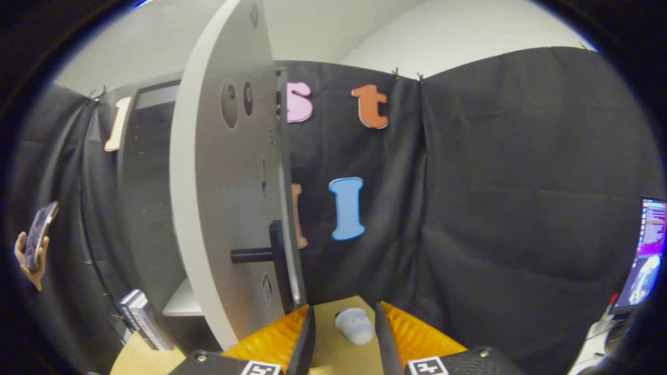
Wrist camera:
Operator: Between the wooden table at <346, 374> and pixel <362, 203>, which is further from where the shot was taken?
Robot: Pixel <362, 203>
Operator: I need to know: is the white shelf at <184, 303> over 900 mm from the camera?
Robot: No
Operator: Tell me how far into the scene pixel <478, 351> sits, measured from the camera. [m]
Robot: ~0.054 m
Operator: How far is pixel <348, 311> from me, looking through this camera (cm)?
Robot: ~71.6 cm
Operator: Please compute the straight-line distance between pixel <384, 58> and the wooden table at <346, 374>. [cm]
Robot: ~184.4 cm
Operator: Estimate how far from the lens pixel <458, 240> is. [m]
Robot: ~0.782 m
